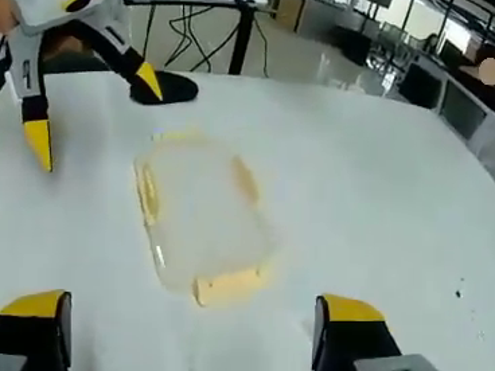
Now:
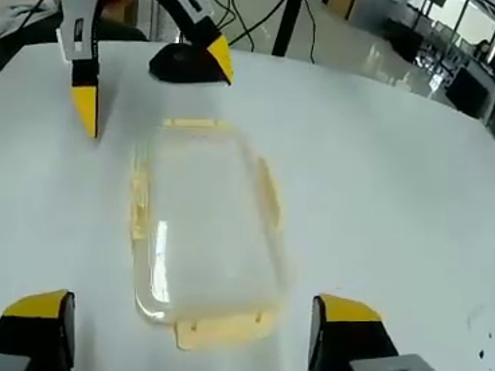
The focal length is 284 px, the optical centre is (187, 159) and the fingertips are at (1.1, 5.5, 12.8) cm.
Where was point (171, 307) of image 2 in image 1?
[186, 272]
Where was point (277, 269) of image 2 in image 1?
[266, 234]
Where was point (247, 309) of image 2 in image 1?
[248, 266]
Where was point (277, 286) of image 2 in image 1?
[268, 247]
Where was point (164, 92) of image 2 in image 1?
[148, 113]
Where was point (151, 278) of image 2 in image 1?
[166, 252]
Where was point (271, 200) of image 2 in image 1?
[251, 186]
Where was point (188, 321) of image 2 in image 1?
[206, 279]
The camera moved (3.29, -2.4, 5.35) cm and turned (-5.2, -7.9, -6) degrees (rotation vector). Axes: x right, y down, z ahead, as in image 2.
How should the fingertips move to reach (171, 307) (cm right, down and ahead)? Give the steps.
Match in image 1: (186, 272)
Lens distortion: too large to triangulate
Estimated depth ≈ 16.7 cm
Right of the camera ≈ -1.1 cm
Down from the camera ≈ 9.6 cm
From the fingertips = (right, down, depth) - fingertips = (-1.1, 9.6, 16.7) - (1.1, 5.5, 12.8) = (-2.2, 4.1, 3.9) cm
Would the fingertips close on that exact spot? no
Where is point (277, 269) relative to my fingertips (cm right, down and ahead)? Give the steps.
Match in image 1: (266, 234)
Lens distortion: too large to triangulate
Estimated depth ≈ 19.3 cm
Right of the camera ≈ 6.7 cm
Down from the camera ≈ 8.2 cm
From the fingertips = (right, down, depth) - fingertips = (6.7, 8.2, 19.3) - (1.1, 5.5, 12.8) = (5.6, 2.7, 6.5) cm
Would the fingertips close on that exact spot? no
